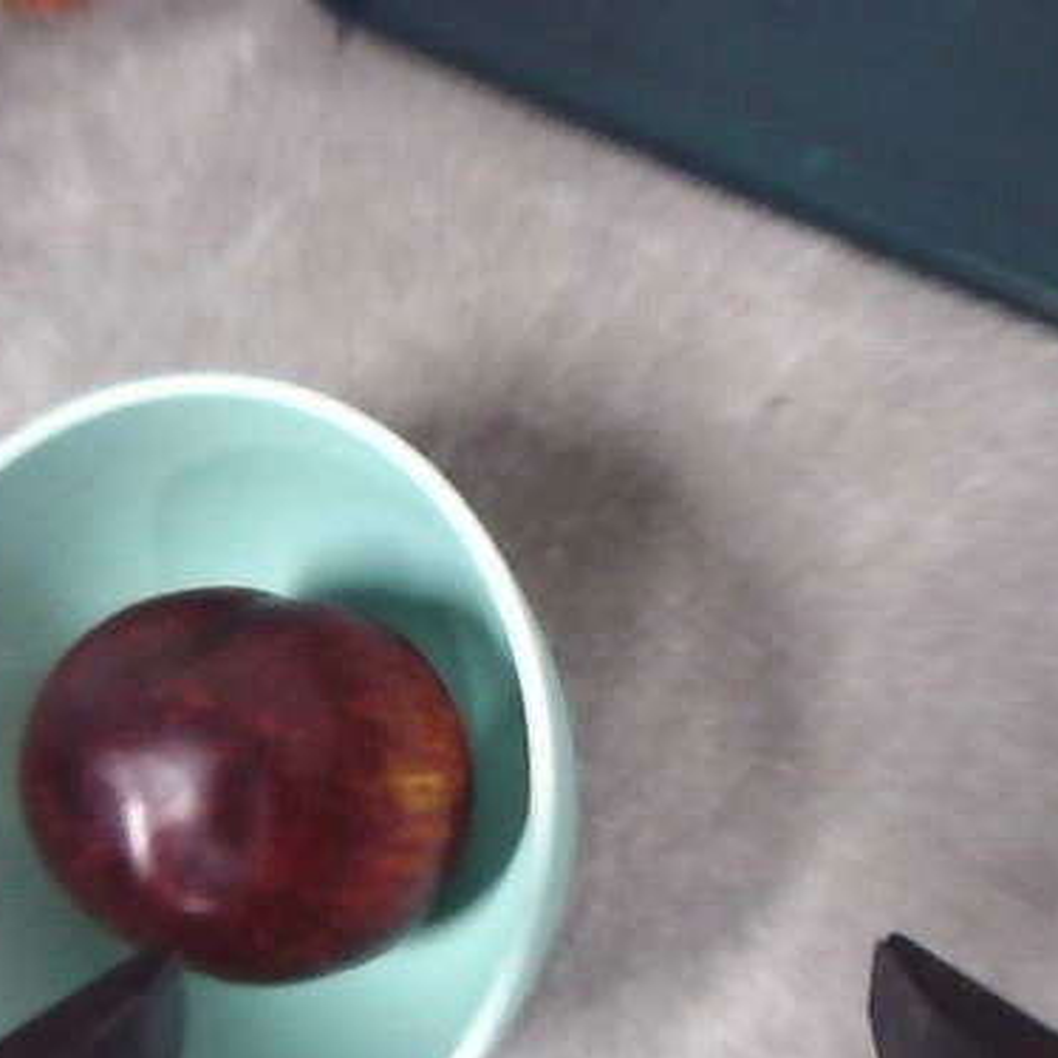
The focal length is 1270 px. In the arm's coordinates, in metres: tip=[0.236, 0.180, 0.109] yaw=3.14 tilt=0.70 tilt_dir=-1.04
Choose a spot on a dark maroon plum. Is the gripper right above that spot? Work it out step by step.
Dark maroon plum: at (247, 770)
Spot straight below the gripper: (733, 975)
Offset right in the picture ≈ -0.050 m
Offset up in the picture ≈ 0.025 m
Picture right, in the arm's axes = (cos(yaw), sin(yaw)) = (cos(3.14), sin(3.14)) = (-1.000, 0.002)
Picture up, in the arm's axes = (-sin(yaw), cos(yaw)) = (-0.002, -1.000)
Move = offset right * picture right + offset up * picture up = -0.050 * (-1.000, 0.002) + 0.025 * (-0.002, -1.000) = (0.050, -0.025) m
Goal = tip + move = (0.236, 0.180) + (0.050, -0.025) = (0.286, 0.155) m
Distance to move = sqrt(0.050^2 + (-0.025)^2) = 0.056 m
Lined up (within 0.02 m)? 0.056 >= 0.02, so no
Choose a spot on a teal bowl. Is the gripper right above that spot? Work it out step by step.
Teal bowl: at (165, 482)
Spot straight below the gripper: (733, 975)
Offset right in the picture ≈ -0.081 m
Offset up in the picture ≈ 0.076 m
Picture right, in the arm's axes = (cos(yaw), sin(yaw)) = (cos(3.14), sin(3.14)) = (-1.000, 0.002)
Picture up, in the arm's axes = (-sin(yaw), cos(yaw)) = (-0.002, -1.000)
Move = offset right * picture right + offset up * picture up = -0.081 * (-1.000, 0.002) + 0.076 * (-0.002, -1.000) = (0.081, -0.076) m
Goal = tip + move = (0.236, 0.180) + (0.081, -0.076) = (0.317, 0.104) m
Distance to move = sqrt(0.081^2 + (-0.076)^2) = 0.111 m
Lined up (within 0.02 m)? 0.111 >= 0.02, so no
